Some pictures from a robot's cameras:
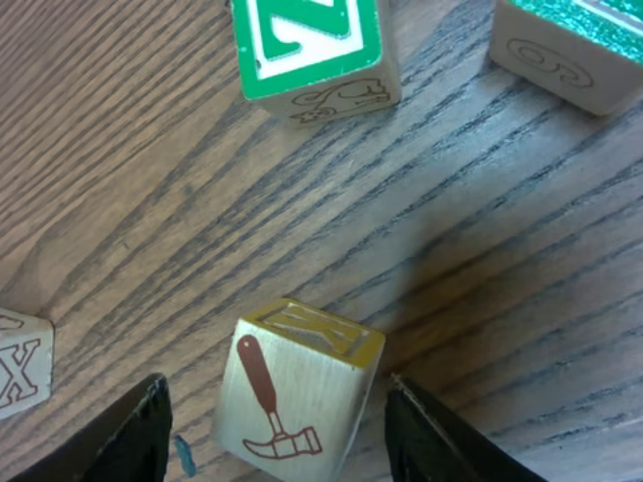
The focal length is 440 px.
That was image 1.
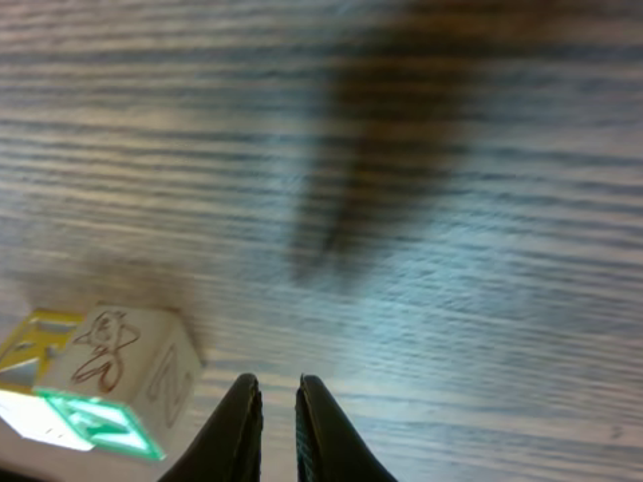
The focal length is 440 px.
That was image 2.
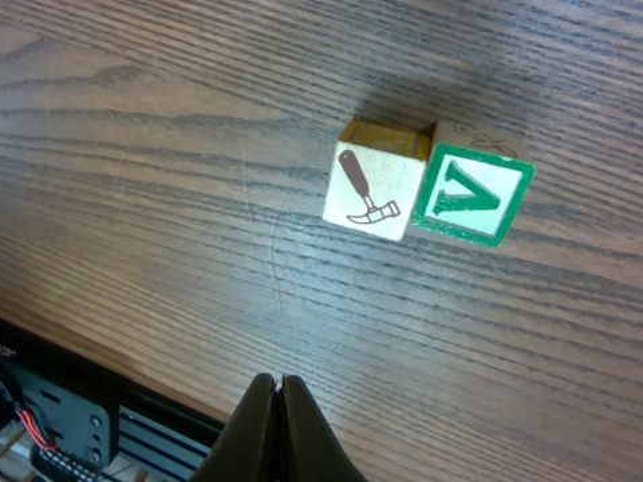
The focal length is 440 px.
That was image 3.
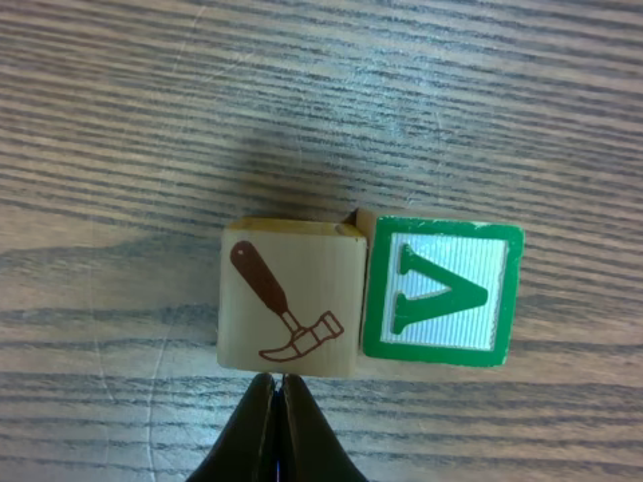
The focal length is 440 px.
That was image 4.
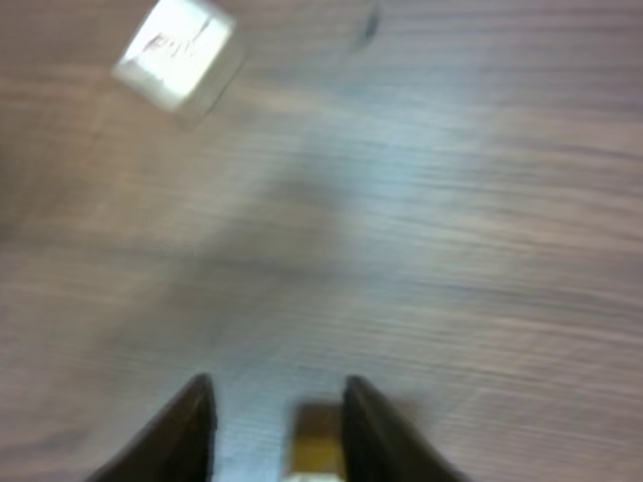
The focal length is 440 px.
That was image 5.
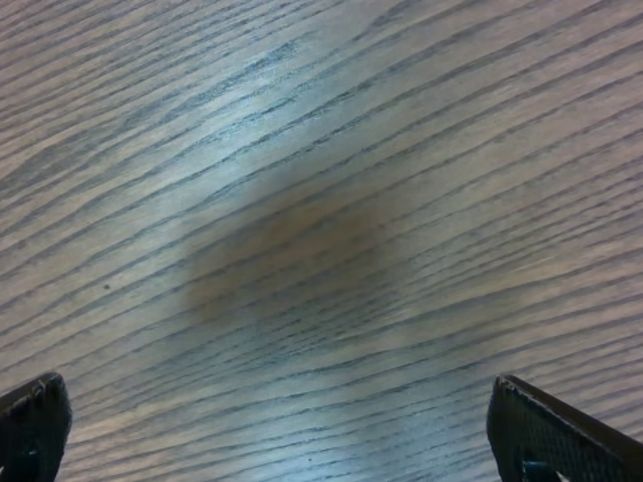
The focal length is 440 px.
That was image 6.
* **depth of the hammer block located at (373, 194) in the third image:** 15 cm
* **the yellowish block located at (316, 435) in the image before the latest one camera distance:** 19 cm
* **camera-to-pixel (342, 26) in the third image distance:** 15 cm
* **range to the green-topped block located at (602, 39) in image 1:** 7 cm
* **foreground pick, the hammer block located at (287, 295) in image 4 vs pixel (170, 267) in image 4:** the hammer block located at (287, 295) in image 4
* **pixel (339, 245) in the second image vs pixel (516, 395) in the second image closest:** pixel (339, 245) in the second image
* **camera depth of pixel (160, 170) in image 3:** 20 cm
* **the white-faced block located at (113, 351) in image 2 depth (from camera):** 11 cm
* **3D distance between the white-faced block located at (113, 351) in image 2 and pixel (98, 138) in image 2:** 6 cm
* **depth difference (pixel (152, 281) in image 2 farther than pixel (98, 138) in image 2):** 3 cm
